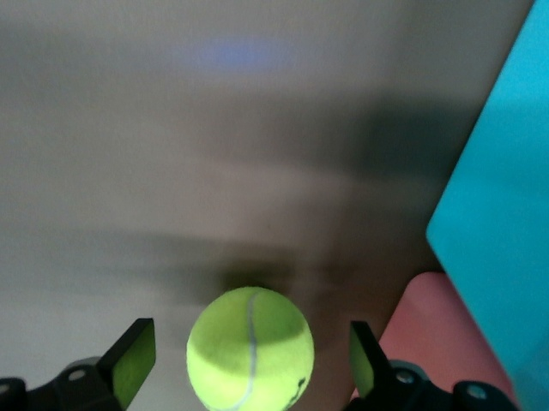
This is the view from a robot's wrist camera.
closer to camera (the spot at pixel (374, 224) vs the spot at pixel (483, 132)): the spot at pixel (483, 132)
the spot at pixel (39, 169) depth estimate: 15.3 cm
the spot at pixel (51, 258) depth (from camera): 17.6 cm
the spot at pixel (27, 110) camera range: 14.0 cm
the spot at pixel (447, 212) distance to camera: 16.2 cm
